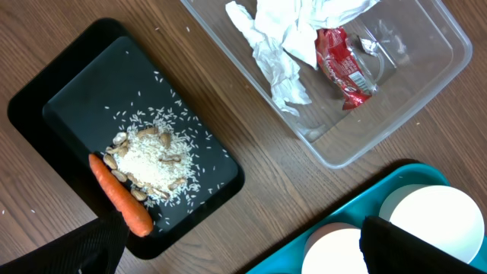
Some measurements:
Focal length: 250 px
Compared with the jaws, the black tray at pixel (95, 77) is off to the left.
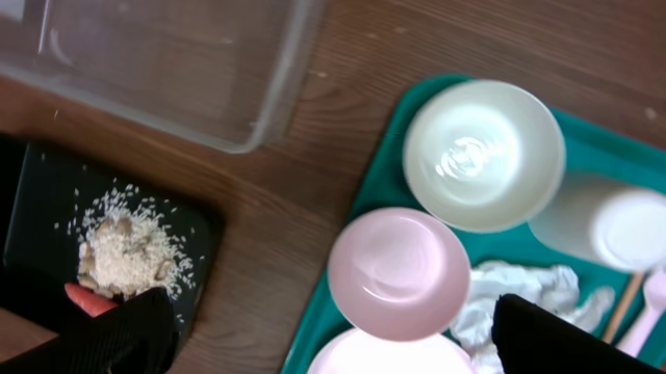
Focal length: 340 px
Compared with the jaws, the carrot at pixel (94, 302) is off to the left.
